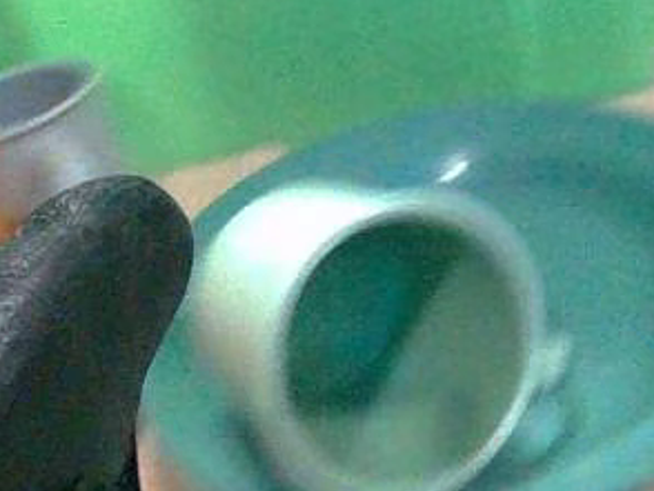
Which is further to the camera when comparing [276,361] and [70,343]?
[276,361]

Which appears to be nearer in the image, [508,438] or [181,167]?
[508,438]

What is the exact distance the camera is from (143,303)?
0.293 ft

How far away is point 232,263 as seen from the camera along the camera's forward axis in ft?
0.81

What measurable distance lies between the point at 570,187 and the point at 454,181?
0.05 m

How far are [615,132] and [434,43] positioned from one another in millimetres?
110

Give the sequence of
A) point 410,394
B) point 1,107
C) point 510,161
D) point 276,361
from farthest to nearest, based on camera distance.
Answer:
point 1,107 > point 510,161 > point 410,394 > point 276,361

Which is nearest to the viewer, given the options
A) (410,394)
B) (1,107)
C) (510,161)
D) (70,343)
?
(70,343)

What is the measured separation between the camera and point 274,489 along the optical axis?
0.25 m

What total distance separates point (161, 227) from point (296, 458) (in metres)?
0.16

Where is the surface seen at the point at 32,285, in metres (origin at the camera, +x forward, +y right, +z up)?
(0.072, -0.023, -0.003)

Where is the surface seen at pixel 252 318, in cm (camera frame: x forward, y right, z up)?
(23.2, -1.8, -1.9)

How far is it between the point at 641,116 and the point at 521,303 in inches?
5.45

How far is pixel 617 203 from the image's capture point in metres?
0.33

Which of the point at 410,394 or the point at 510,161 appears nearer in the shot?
the point at 410,394

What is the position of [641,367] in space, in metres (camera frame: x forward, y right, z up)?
(0.269, 0.095, -0.037)

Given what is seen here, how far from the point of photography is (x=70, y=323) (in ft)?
0.24

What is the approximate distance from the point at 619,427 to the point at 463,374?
0.150 feet

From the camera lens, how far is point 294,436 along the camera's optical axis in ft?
0.78

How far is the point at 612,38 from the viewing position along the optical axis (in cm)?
40.2

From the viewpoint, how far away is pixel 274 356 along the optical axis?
0.23 m

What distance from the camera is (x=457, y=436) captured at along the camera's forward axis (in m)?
0.26

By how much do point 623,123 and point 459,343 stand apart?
0.13m
